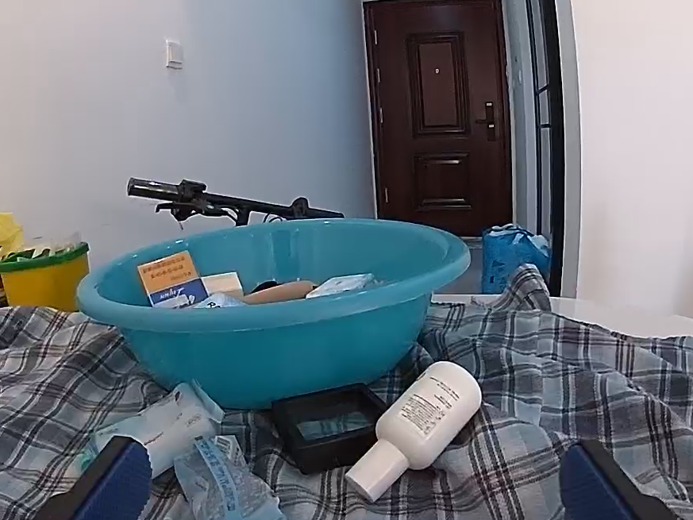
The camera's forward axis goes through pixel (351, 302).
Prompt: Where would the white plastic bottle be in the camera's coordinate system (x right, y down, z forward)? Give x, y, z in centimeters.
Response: (5.0, 5.4, 26.1)

